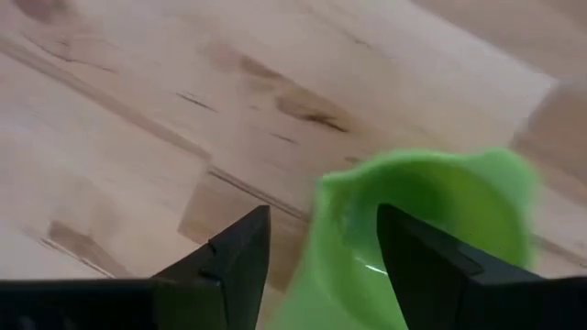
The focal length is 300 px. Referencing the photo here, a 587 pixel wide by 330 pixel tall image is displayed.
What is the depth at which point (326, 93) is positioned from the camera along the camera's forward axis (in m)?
0.116

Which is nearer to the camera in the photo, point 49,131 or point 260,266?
point 260,266

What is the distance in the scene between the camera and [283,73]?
0.383 feet

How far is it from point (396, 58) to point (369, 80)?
1.2cm

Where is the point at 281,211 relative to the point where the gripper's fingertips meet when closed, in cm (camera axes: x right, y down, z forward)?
(-1.8, 0.1, 2.1)

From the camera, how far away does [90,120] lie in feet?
0.446

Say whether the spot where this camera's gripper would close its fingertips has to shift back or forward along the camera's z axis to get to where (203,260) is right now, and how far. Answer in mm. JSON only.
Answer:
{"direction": "back", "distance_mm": 45}

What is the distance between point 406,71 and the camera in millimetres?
109

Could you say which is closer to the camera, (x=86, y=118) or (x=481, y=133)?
(x=481, y=133)

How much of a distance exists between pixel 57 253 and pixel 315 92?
161mm

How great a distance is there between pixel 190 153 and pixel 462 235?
0.119 meters

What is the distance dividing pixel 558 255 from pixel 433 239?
80 millimetres

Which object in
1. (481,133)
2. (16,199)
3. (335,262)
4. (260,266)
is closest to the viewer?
(260,266)

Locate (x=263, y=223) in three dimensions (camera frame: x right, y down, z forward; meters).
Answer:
(-0.011, 0.017, 0.089)

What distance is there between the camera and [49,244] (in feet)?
0.516

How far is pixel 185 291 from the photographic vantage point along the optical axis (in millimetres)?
43

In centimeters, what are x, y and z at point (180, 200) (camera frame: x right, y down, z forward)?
(-5.5, 1.6, 13.8)

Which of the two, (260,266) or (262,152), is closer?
(260,266)

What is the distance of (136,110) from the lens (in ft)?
0.429

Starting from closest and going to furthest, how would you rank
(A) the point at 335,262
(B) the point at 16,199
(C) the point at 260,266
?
1. (C) the point at 260,266
2. (A) the point at 335,262
3. (B) the point at 16,199

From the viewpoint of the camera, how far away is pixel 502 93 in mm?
106

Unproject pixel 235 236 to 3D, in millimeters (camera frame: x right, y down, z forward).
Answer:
(-17, 18, 78)

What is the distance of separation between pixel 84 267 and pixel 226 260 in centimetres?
13.9

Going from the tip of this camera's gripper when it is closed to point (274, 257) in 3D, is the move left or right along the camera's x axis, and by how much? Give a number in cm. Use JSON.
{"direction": "left", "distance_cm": 2.2}

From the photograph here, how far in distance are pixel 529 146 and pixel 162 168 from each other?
0.149 meters

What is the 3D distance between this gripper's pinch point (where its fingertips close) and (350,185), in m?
0.020

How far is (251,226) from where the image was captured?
0.084m
